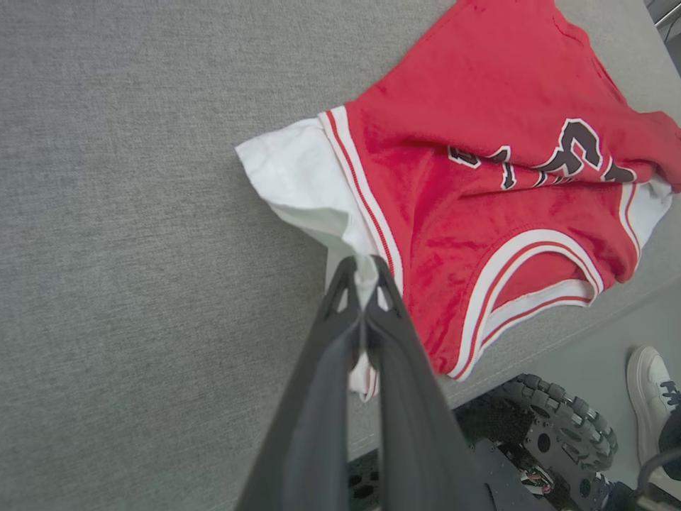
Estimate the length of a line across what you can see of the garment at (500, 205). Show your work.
Physical span ≈ 22.1 cm
Edge pixels: (404, 58), (564, 304)
Span in the image = √((564 - 404)² + (304 - 58)²) = 293 px
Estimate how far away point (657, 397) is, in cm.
75.9
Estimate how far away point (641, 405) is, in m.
0.779
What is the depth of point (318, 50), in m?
0.207
